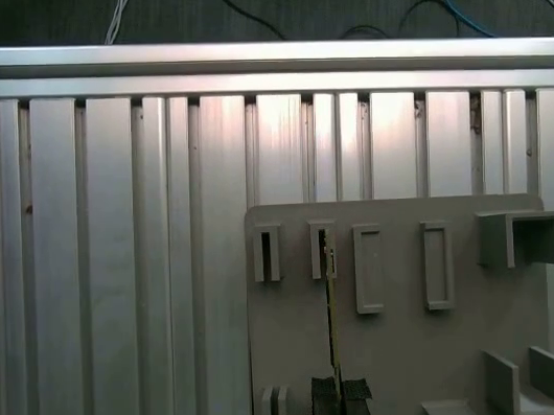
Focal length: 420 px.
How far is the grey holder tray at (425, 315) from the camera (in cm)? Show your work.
Real size ≈ 20.6 cm
Opposite edges: (250, 334), (546, 325)
Apparent size = √((546 - 250)² + (334 - 325)²) = 296 px
Depth = focal length · real size / apparent size = 420 · 20.6 / 296 = 29.2 cm
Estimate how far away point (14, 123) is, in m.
0.288
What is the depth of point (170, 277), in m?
0.289
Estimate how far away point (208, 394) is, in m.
0.289
